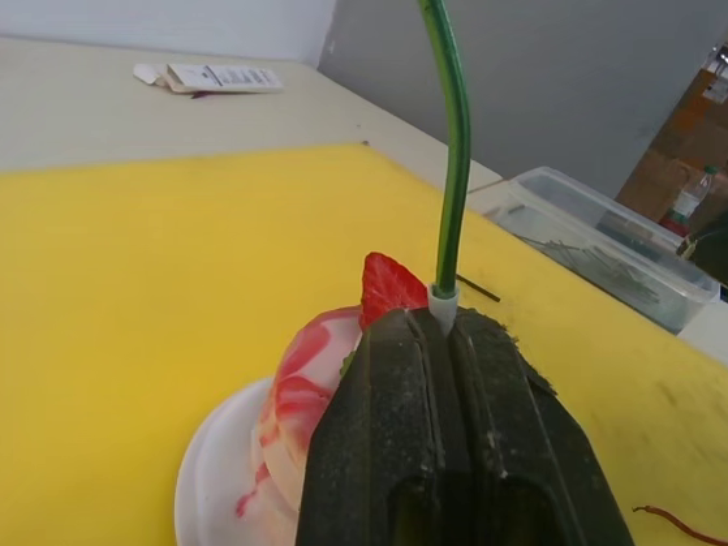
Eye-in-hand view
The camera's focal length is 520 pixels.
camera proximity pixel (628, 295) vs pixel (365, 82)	Pixel (628, 295)
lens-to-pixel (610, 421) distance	286 millimetres
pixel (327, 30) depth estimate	832 millimetres
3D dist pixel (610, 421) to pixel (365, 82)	683 millimetres
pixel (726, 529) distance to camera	243 millimetres
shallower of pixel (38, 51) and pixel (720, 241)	Pixel (720, 241)
